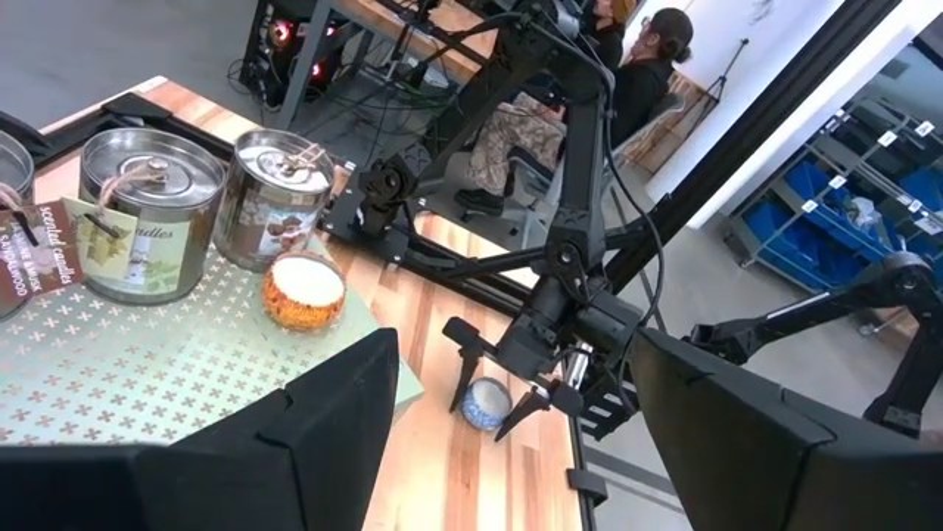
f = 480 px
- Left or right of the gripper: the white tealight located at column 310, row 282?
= left
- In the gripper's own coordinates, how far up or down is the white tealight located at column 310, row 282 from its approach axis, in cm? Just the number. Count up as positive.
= -8.2
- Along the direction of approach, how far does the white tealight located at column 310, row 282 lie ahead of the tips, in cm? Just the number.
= 25.5
